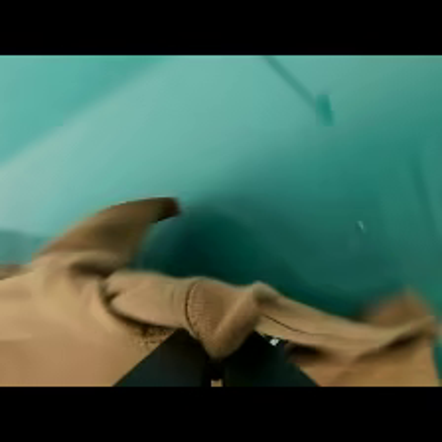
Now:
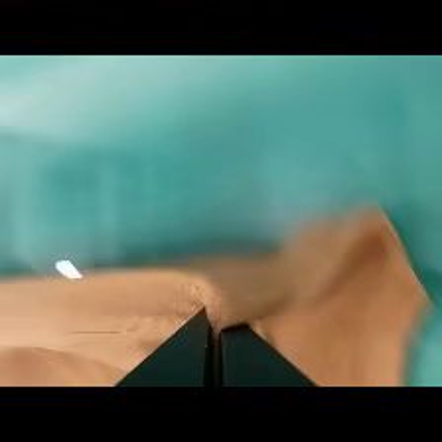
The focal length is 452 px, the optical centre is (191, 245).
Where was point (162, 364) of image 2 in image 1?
on the gripper
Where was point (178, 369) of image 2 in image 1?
on the gripper
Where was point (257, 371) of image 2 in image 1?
on the gripper
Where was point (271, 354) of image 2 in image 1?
on the gripper
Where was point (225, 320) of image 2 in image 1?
on the gripper
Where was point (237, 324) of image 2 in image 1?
on the gripper
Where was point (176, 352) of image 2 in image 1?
on the gripper
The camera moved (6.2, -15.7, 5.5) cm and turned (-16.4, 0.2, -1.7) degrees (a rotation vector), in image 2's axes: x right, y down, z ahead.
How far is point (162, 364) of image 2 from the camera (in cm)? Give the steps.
In image 1: it moves with the camera, so can't triangulate
Depth by eye ≈ 11.7 cm
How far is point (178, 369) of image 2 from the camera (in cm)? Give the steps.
In image 1: it moves with the camera, so can't triangulate
Depth by eye ≈ 11.3 cm
